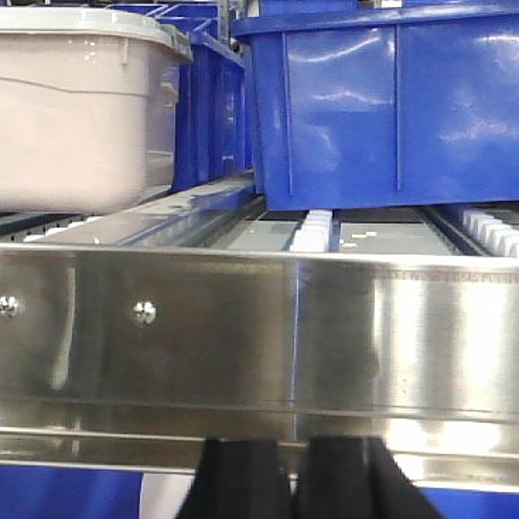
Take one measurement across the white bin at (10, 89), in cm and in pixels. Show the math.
Actual span ≈ 15.0 cm
Edge pixels: (9, 209), (12, 8)
Apparent span = sqrt((12 - 9)^2 + (209 - 8)^2) = 201 px
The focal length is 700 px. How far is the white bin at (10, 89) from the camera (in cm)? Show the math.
Depth = focal length * actual span / apparent span = 700 * 15.0 / 201 = 52.2 cm
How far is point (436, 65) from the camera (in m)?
0.603
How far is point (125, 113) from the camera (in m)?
0.554
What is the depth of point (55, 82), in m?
0.521
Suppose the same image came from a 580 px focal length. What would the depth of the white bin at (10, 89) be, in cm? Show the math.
Depth = focal length * actual span / apparent span = 580 * 15.0 / 201 = 43.3 cm
